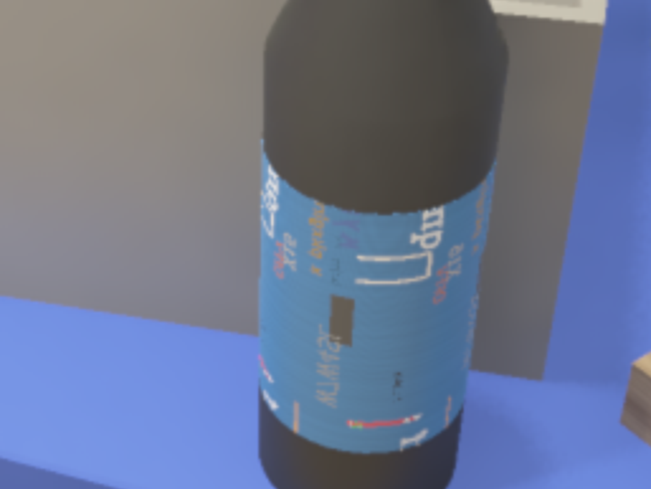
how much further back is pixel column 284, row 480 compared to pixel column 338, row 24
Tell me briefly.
That's about 12.8 centimeters.
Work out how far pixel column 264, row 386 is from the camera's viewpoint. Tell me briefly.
Depth: 62.0 centimeters.
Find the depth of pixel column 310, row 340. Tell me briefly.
Around 57.9 centimeters.
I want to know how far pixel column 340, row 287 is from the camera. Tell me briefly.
55.7 centimeters or so.
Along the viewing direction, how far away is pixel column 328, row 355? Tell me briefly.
Maybe 57.9 centimeters.
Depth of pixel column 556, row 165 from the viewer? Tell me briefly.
About 62.4 centimeters.
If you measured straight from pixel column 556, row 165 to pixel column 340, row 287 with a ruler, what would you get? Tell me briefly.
Approximately 11.0 centimeters.
